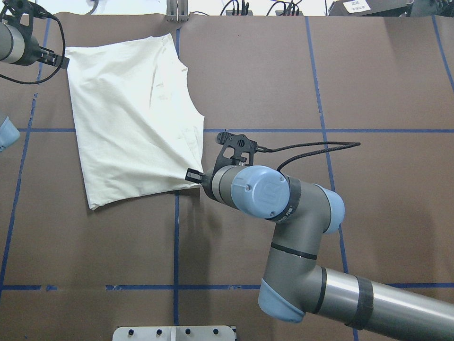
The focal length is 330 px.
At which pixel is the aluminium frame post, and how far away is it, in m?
(176, 10), 0.990 m
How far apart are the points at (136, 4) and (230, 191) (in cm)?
95.4
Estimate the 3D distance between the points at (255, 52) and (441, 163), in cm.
58.4
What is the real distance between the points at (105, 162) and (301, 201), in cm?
50.1
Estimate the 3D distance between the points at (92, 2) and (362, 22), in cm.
91.6
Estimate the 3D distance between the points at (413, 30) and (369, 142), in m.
0.44
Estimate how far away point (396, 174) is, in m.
0.86
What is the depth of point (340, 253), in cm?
78.8
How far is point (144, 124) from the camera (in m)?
0.88
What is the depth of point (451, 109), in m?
0.93
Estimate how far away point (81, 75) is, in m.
0.94
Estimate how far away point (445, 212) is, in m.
0.83
